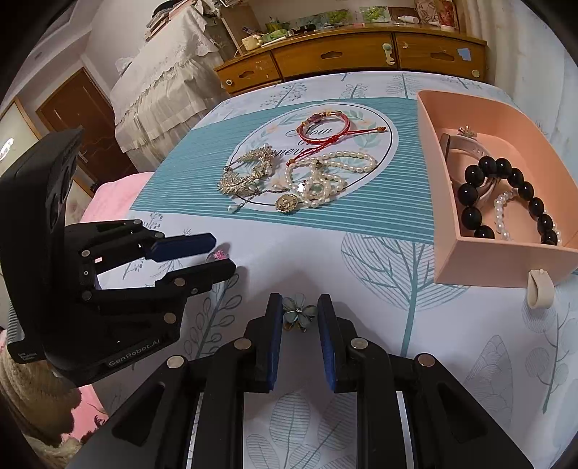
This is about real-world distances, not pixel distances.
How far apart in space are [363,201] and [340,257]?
50 millimetres

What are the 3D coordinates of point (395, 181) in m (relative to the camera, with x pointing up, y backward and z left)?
(0.054, -0.161, -0.079)

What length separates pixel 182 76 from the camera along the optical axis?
2.600 ft

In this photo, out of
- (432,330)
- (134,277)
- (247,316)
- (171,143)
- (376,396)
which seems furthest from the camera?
(171,143)

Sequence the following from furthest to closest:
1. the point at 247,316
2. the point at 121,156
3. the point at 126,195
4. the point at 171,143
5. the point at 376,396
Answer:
1. the point at 121,156
2. the point at 171,143
3. the point at 126,195
4. the point at 247,316
5. the point at 376,396

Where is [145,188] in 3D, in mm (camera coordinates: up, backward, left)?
(117, -347, 298)

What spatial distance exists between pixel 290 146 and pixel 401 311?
0.20 metres

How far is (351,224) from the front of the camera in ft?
0.51

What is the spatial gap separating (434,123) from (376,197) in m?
0.13

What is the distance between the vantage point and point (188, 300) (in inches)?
6.63

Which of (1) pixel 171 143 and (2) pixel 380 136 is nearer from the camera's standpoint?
(2) pixel 380 136

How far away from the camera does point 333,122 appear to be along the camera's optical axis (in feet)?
0.77

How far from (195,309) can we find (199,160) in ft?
0.80

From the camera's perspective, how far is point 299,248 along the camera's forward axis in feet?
0.52

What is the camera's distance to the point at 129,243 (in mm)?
123

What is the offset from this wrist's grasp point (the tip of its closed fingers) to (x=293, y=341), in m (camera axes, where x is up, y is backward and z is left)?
(-0.020, 0.004, 0.004)

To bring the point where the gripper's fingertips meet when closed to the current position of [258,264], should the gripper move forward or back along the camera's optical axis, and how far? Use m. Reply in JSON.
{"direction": "forward", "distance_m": 0.034}

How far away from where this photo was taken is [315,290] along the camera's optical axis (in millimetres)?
138

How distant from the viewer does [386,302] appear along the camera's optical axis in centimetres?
11.9

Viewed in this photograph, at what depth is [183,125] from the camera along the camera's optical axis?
1.07m

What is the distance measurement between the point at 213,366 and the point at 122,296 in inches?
2.84

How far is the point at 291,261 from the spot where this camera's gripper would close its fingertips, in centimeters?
3.8

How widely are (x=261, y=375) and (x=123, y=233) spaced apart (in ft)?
0.47

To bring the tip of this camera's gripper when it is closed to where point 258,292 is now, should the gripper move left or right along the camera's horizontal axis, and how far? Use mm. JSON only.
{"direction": "left", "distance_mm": 29}

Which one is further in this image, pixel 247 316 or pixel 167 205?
pixel 167 205

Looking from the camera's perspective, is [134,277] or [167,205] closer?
[134,277]

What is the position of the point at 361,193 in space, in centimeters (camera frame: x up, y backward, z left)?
(4.3, -16.6, -5.0)
